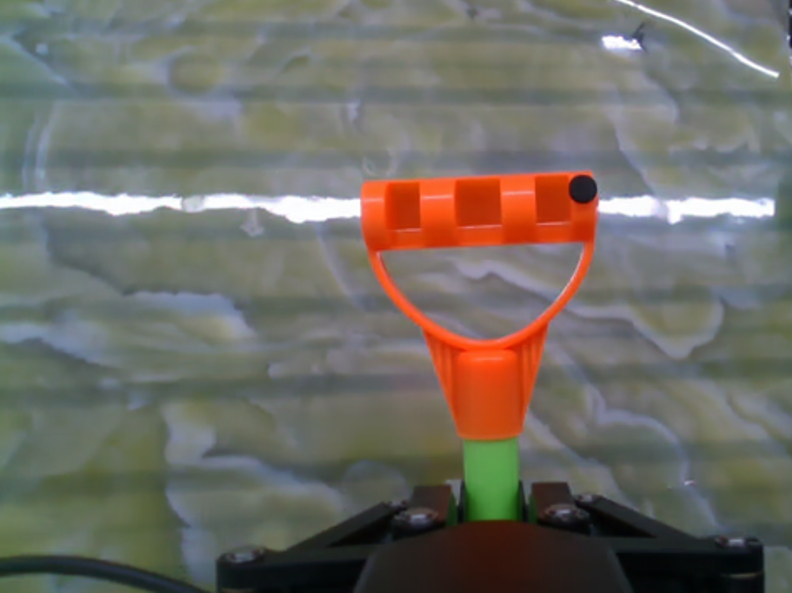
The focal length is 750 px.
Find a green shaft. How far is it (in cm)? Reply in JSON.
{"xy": [491, 457], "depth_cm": 14.9}
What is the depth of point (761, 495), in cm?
36.2
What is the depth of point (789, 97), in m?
0.443
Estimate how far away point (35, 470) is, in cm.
32.9
